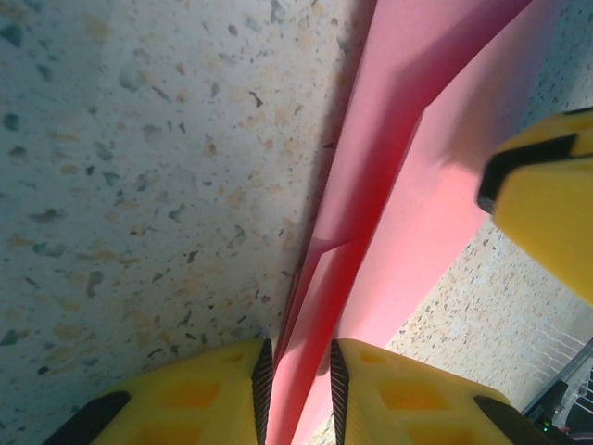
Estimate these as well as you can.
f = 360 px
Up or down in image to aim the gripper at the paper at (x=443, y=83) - up
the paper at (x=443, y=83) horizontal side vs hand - right
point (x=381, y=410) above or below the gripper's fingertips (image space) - below
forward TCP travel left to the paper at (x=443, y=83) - 0.034 metres
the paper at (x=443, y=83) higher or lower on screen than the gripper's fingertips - higher
